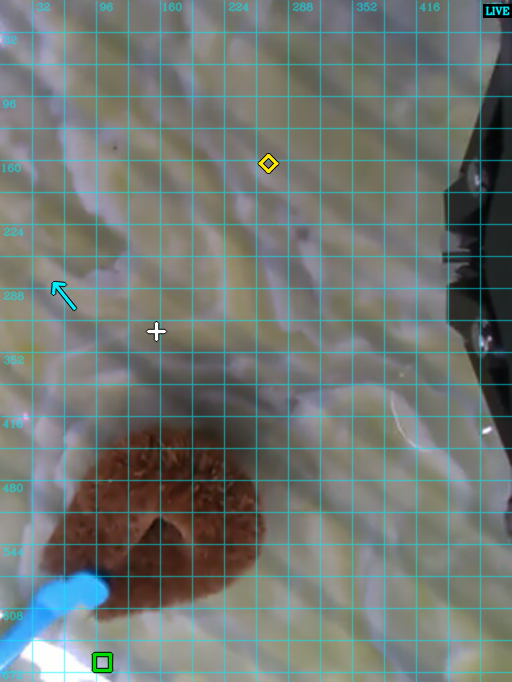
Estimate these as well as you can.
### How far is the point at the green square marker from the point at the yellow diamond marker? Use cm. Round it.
about 25 centimeters

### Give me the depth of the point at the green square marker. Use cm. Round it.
about 43 centimeters

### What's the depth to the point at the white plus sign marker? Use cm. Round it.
about 40 centimeters

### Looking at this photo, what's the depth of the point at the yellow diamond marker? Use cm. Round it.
about 39 centimeters

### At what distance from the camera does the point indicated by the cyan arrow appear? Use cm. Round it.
about 39 centimeters

